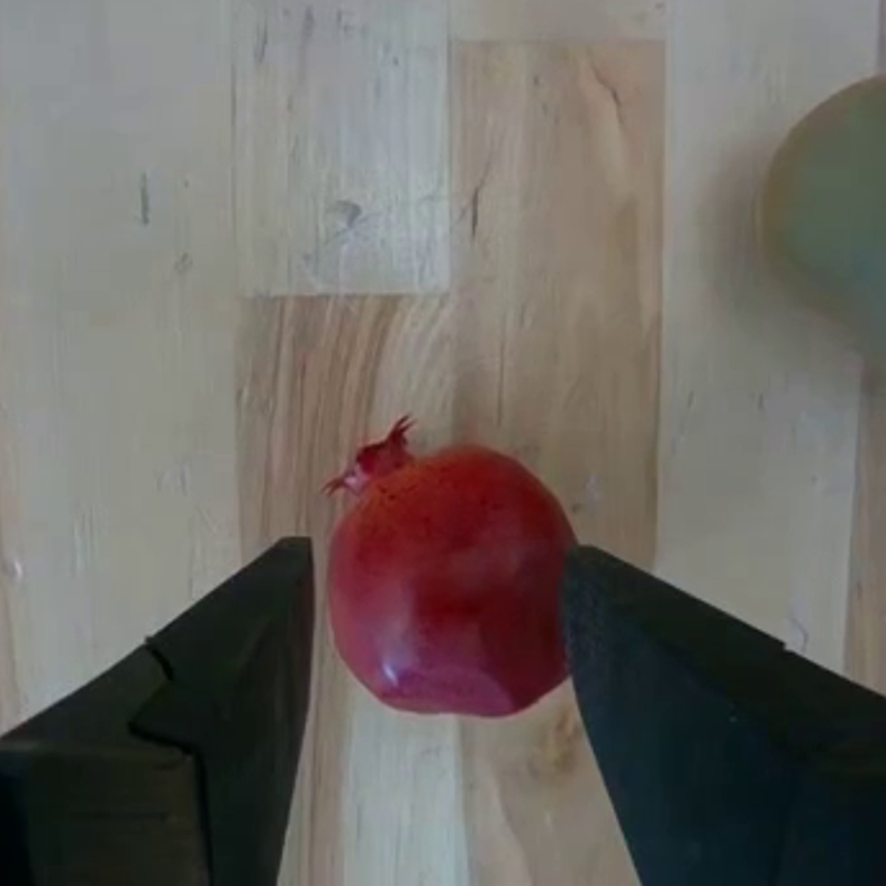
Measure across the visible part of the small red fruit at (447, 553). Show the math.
True size ≈ 4.3 cm
Edges: (439, 712), (454, 448)
Size in pixels = sqrt((454 - 439)^2 + (712 - 448)^2) = 264 px
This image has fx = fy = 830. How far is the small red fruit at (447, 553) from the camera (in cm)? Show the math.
Distance = focal length * true size / size in pixels = 830 * 4.3 / 264 = 13.5 cm
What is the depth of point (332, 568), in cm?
14.2
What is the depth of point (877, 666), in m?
0.18
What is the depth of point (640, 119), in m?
0.16
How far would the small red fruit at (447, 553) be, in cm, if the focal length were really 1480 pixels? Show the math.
Distance = focal length * true size / size in pixels = 1480 * 4.3 / 264 = 24.1 cm
